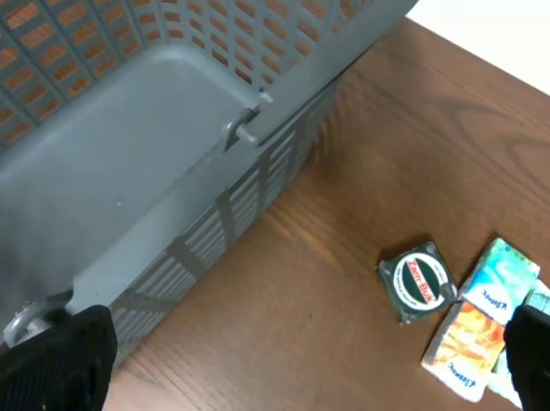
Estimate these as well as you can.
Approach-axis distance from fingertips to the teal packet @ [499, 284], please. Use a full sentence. In the pointing direction, the distance still to close between the jaws and the teal packet @ [499, 284] is 9.7in.
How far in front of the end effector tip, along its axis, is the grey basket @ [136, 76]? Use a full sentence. The forward distance from the fingertips along the gripper's axis to the grey basket @ [136, 76] is 15.5in.
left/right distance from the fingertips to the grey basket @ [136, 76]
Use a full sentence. The TCP must translate sideways to align with the grey basket @ [136, 76], by 7.6in to the left.
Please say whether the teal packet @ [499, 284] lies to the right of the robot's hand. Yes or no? Yes
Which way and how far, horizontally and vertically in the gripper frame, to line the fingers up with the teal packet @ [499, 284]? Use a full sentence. In the gripper frame, pointing the fingers straight at the teal packet @ [499, 284] calls for a shift of 7.5in to the right and 7.5in down.
